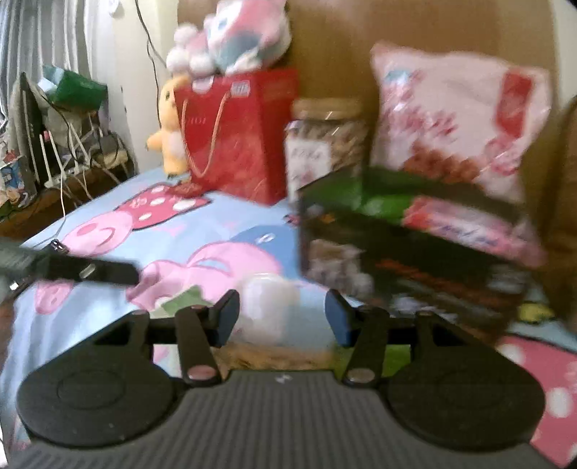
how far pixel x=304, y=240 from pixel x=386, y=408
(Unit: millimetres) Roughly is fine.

199

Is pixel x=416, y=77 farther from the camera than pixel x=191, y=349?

Yep.

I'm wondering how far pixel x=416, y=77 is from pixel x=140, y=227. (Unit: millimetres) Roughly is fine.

435

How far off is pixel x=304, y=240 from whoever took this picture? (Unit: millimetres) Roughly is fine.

241

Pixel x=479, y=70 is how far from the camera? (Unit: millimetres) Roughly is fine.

211

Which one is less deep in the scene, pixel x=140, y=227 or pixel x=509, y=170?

pixel x=509, y=170

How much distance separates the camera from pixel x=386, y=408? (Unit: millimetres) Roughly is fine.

44

